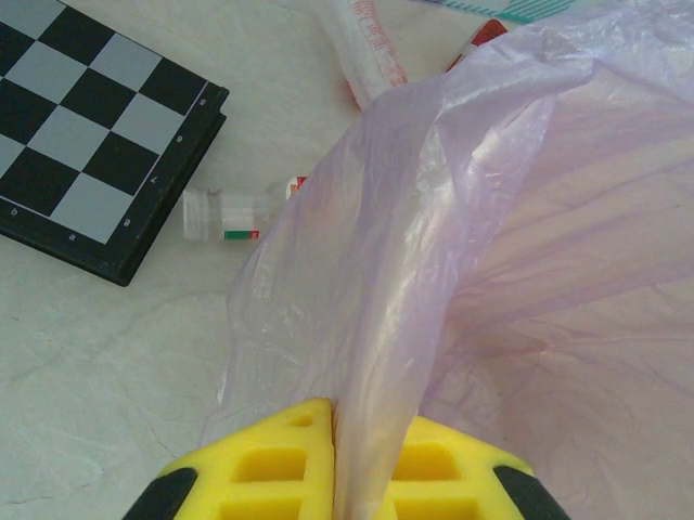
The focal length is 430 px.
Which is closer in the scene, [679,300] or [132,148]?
[679,300]

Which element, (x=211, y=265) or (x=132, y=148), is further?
(x=211, y=265)

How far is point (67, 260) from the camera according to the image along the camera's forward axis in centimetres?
31.4

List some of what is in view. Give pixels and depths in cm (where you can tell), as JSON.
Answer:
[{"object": "lilac bag", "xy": [521, 217]}, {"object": "checkerboard", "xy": [87, 130], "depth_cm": 31.6}]

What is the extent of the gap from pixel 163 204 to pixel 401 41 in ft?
1.098

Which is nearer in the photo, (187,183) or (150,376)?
(150,376)

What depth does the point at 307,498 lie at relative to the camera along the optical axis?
5.6 cm

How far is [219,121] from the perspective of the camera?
38.8 centimetres

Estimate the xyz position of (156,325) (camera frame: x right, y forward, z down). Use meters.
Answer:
(-0.145, 0.335, 0.051)

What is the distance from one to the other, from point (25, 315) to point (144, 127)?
166 millimetres

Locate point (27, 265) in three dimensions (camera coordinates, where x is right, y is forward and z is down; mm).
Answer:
(-236, 318, 3)

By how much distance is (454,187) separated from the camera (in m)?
0.077

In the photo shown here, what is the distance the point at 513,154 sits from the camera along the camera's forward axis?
86 millimetres

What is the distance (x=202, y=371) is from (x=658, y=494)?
0.313m

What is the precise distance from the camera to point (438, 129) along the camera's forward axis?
0.265 feet

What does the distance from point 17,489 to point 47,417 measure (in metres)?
0.046

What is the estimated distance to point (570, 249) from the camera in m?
0.236

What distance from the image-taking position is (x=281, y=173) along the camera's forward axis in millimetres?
400
